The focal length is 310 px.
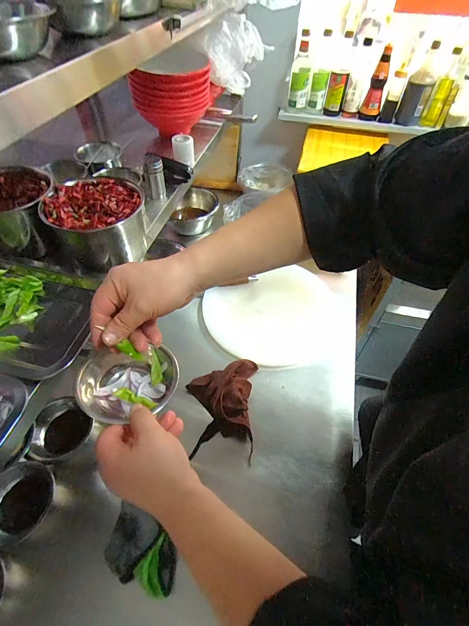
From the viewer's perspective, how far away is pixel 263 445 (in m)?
0.658

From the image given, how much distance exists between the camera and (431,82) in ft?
3.419

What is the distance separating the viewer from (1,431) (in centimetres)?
37.5

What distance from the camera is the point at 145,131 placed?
35.59 inches

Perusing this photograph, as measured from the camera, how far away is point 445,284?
359 millimetres

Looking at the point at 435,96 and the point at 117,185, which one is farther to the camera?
the point at 435,96

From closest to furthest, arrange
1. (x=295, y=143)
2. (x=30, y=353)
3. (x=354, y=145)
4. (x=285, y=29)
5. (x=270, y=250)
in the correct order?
1. (x=270, y=250)
2. (x=30, y=353)
3. (x=285, y=29)
4. (x=354, y=145)
5. (x=295, y=143)

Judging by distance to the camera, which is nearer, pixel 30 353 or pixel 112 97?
pixel 30 353

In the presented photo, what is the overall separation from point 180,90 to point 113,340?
27.71 inches

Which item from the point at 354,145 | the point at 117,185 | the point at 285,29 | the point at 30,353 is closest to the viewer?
the point at 30,353

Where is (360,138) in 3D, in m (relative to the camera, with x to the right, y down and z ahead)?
(0.451, -0.627, 1.123)

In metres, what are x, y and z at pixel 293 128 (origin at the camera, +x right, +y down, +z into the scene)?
(0.250, -0.777, 1.318)

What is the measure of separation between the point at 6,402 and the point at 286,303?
65.0cm

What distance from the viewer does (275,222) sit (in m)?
0.366

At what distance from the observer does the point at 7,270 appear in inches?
20.40

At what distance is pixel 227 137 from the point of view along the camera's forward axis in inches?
47.00

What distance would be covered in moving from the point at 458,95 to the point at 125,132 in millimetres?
1051

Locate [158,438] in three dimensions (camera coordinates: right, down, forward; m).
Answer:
(-0.080, 0.133, 0.333)

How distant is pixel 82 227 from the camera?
0.461m

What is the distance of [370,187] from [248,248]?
0.146m

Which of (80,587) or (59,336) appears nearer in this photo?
(59,336)

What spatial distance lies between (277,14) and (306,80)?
0.911 ft

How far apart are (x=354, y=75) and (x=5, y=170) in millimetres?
1118
